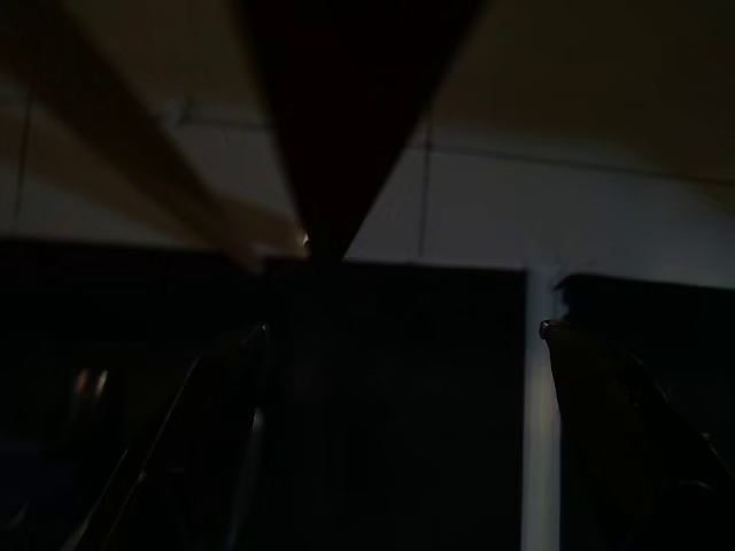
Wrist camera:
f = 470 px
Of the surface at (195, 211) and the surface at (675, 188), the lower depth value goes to the surface at (195, 211).
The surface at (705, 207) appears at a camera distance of 0.844 m.
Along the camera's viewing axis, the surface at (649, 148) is 0.842 m out.
